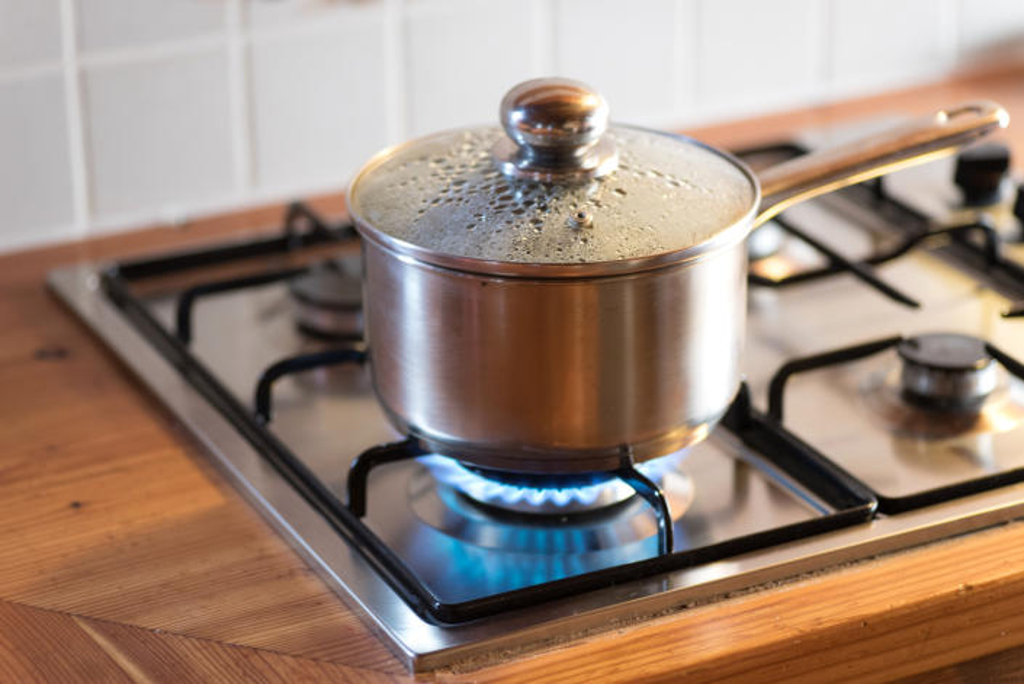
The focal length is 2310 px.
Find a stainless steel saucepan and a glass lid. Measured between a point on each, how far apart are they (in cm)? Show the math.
Stainless steel saucepan: at (575, 276), depth ≈ 89.0 cm
Glass lid: at (552, 192), depth ≈ 94.2 cm
Offset across the image ≈ 3.7 cm
Depth offset = 94.2 − 89.0 = 5.2 cm
Total distance = √(offset across the image² + depth offset²) = √(3.7² + 5.2²) = 6.4 cm
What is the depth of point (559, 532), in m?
0.998
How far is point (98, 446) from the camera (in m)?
1.084
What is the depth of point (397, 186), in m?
0.967
